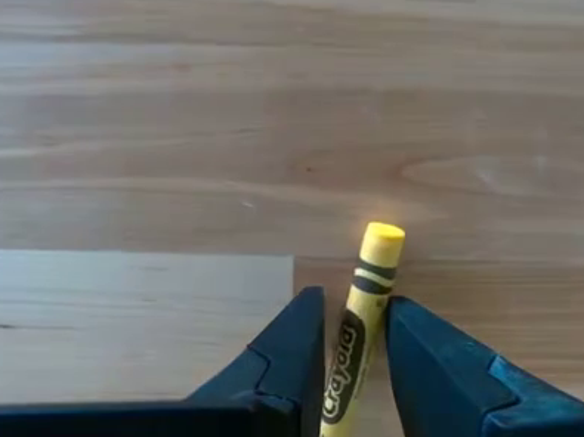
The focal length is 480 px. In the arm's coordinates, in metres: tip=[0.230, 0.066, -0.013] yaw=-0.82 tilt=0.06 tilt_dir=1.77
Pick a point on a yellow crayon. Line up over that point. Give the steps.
Yellow crayon: pixel (358, 332)
Spot straight below the gripper: (365, 312)
Error right in the image: about -0.002 m
Error up in the image: about -0.004 m
Image right, in the arm's axes = (cos(yaw), sin(yaw)) = (cos(-0.82), sin(-0.82)) = (0.682, -0.731)
Image up, in the arm's axes = (-sin(yaw), cos(yaw)) = (0.731, 0.682)
Move = error right * image right + error up * image up = -0.002 * (0.682, -0.731) + (-0.004) * (0.731, 0.682) = (-0.004, -0.001) m
New position = tip + move = (0.230, 0.066) + (-0.004, -0.001) = (0.226, 0.065) m
Length of the move = sqrt((-0.004)^2 + (-0.001)^2) = 0.004 m
Already lined up (within 0.02 m)? 0.004 < 0.02, so yes
